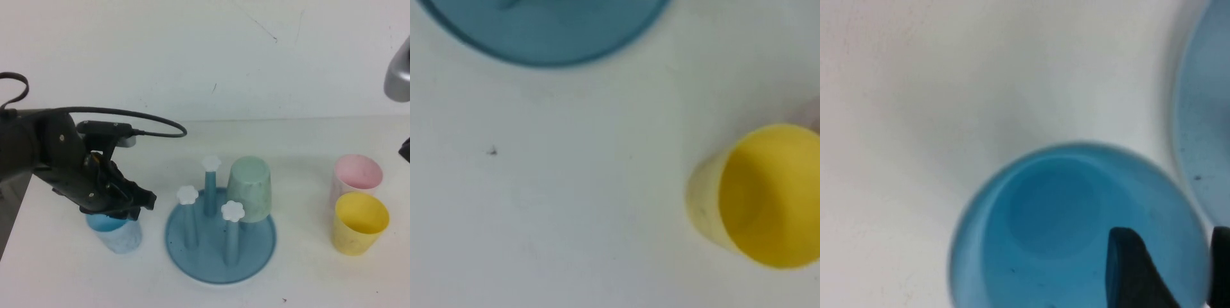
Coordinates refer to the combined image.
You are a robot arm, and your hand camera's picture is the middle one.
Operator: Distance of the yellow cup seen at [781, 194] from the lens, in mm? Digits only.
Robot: 420
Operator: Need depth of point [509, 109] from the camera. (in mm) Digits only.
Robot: 416
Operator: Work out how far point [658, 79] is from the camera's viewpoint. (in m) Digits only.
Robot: 0.440
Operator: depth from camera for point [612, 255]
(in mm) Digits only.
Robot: 424
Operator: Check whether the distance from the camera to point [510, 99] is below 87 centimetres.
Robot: Yes.
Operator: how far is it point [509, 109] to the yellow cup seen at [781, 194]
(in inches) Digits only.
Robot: 6.9
